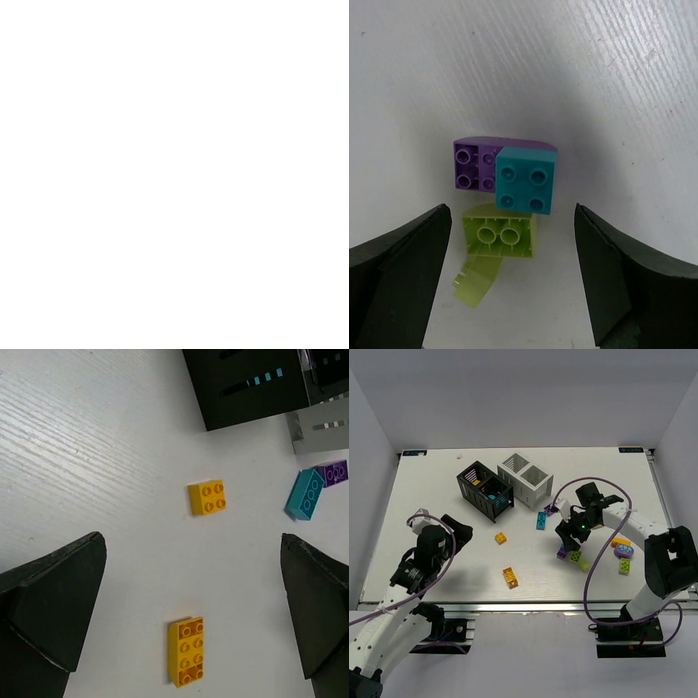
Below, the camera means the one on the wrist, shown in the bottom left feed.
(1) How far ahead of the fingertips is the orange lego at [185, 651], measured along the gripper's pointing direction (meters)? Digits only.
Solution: 0.005
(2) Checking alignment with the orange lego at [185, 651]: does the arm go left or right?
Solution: left
